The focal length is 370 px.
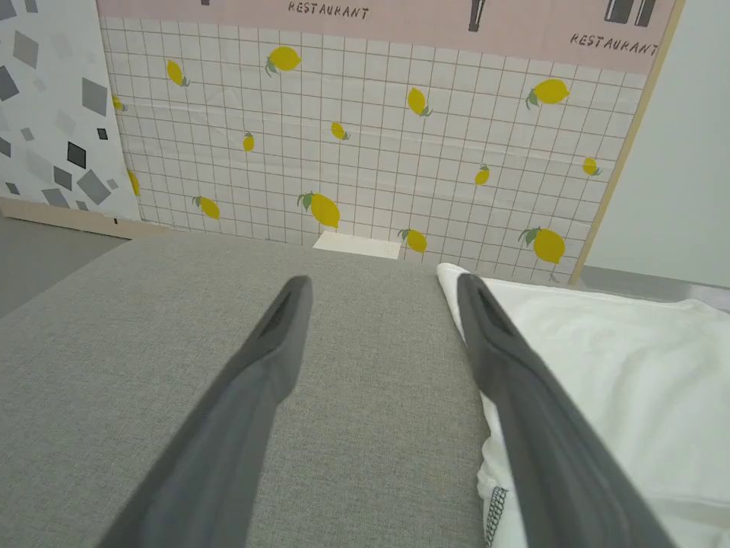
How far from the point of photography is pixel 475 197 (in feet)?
3.041

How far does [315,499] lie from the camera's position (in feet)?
0.762

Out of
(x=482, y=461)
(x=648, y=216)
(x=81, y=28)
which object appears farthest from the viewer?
(x=648, y=216)

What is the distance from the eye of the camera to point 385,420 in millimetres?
279

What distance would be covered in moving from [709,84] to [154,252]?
124.6cm

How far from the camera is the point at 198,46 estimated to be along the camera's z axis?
0.853 meters

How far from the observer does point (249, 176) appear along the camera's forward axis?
100.9 cm

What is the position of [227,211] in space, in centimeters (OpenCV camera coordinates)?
(-39.7, -18.3, 108.1)

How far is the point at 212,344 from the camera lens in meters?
0.336

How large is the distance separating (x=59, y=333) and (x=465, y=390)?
1.200 feet

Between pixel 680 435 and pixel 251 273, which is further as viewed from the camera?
pixel 251 273

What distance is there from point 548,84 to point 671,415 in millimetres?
719

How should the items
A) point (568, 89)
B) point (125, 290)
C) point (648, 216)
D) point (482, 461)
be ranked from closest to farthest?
point (482, 461) → point (125, 290) → point (568, 89) → point (648, 216)

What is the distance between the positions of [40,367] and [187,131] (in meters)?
0.834

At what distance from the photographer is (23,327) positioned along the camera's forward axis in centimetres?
34.5

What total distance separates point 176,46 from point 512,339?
1.060 meters

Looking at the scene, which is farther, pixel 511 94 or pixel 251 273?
pixel 511 94

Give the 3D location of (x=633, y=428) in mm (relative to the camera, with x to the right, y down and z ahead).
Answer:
(205, 118, 282)

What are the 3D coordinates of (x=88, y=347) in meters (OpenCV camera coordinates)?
(-0.241, 0.064, 0.326)

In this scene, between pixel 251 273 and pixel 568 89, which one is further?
pixel 568 89

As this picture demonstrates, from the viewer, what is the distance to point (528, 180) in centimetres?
87.9

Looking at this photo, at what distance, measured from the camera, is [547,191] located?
0.887 metres

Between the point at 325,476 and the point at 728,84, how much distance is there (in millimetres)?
1233
